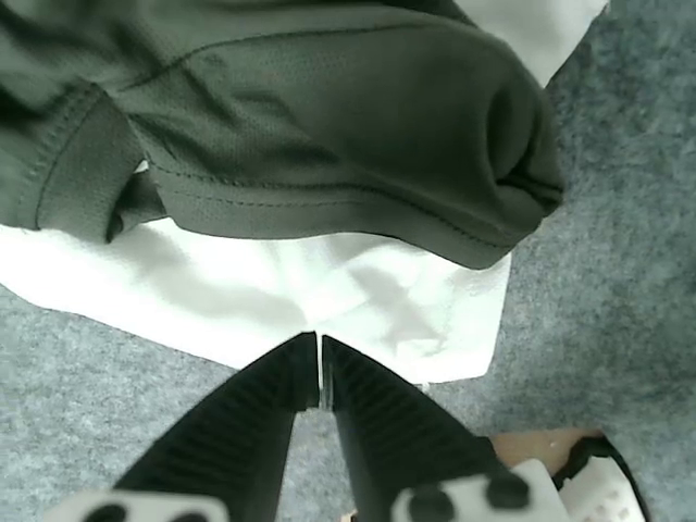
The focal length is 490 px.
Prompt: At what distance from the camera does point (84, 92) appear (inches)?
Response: Around 4.8 in

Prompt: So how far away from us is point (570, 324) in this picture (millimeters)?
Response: Around 194 mm

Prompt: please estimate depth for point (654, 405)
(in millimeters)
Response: Around 207 mm

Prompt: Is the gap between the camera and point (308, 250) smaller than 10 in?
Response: Yes

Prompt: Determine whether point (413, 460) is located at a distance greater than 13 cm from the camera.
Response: No

